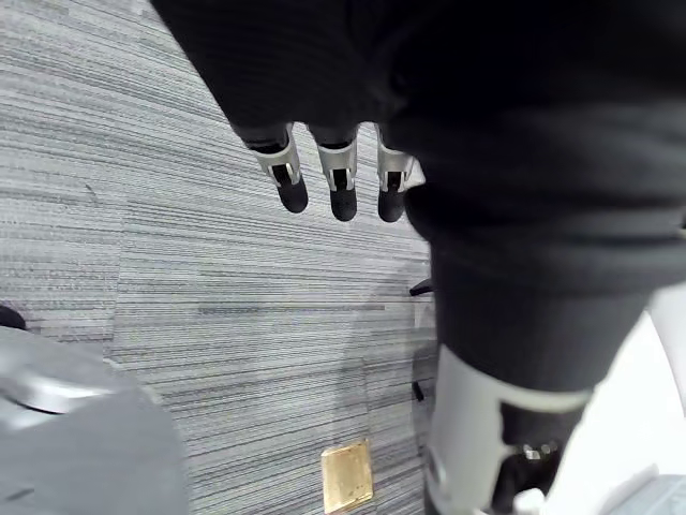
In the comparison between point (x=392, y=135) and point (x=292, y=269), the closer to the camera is point (x=392, y=135).
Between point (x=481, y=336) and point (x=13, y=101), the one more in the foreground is point (x=481, y=336).
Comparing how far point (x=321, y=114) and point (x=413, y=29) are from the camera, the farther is point (x=321, y=114).
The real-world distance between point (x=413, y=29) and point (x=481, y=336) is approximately 2.2 in.
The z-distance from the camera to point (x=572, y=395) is 2.6 in.
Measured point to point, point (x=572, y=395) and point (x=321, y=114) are 3.2 in apart.
